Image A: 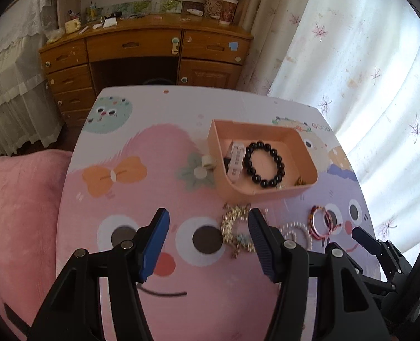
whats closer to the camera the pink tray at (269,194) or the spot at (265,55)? The pink tray at (269,194).
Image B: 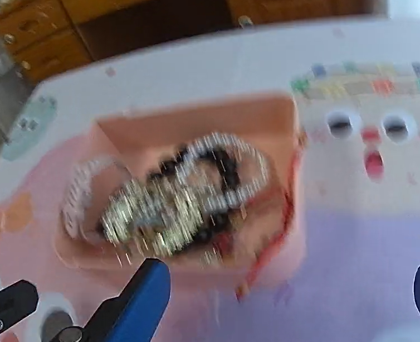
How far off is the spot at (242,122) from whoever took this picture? 27.1 cm.
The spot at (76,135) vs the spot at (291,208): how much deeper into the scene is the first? 20.0 cm.
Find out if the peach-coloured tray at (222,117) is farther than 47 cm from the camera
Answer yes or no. No.
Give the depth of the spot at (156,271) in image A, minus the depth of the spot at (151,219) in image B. -5.8 cm.
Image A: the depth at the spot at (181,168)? 26.8 cm.
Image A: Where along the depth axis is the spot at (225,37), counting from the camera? 63.1 cm.
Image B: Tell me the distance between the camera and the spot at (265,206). 24.1 cm.
